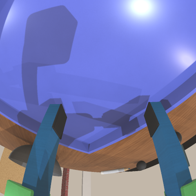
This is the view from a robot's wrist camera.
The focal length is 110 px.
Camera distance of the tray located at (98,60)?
Maybe 81 millimetres.
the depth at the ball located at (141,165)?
Roughly 268 millimetres.
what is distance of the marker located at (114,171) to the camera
Close to 355 millimetres.
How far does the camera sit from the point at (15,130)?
The camera is 175 millimetres from the point at (15,130).
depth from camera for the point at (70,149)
I'd estimate 212 millimetres.
